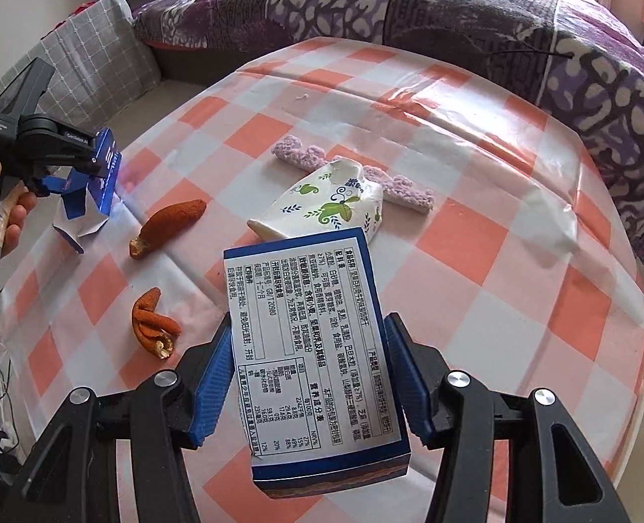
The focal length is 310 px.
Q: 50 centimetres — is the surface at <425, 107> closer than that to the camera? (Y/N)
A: Y.
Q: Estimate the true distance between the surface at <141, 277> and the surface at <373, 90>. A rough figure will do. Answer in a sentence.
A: distance from the surface at <141, 277> to the surface at <373, 90> is roughly 30 centimetres
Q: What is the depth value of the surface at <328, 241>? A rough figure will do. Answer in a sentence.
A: The distance from the camera to the surface at <328, 241> is 13 centimetres.
